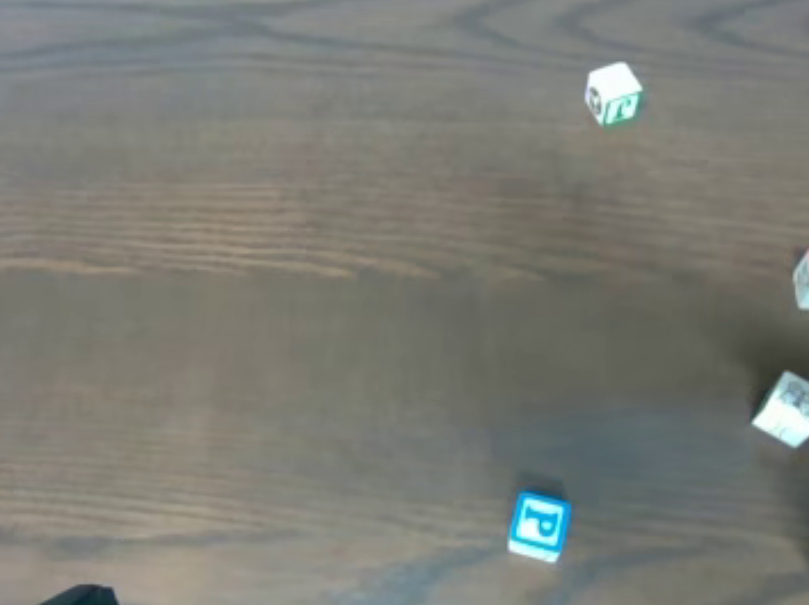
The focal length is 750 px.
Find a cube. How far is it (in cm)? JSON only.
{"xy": [613, 87], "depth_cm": 54.7}
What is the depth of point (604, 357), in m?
0.49
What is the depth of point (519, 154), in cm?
56.4
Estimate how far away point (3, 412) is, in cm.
49.6
